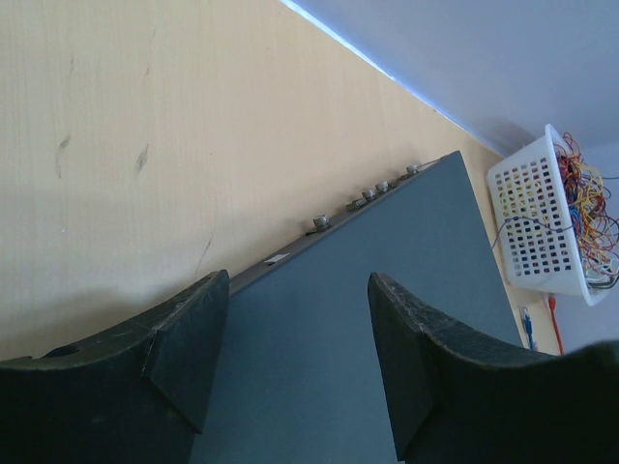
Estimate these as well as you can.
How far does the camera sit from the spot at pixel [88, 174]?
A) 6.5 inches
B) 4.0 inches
A)
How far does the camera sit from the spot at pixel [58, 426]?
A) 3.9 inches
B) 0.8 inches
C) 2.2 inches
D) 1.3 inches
C)
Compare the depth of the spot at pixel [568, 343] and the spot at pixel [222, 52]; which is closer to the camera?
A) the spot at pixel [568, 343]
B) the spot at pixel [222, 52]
B)
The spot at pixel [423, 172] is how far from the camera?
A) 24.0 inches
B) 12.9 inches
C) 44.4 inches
B)
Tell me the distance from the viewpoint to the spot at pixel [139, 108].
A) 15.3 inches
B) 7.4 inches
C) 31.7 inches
B)
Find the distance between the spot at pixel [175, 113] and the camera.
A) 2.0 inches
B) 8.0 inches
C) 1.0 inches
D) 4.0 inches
B)
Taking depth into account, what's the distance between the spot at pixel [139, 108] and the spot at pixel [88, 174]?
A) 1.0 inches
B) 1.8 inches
B)
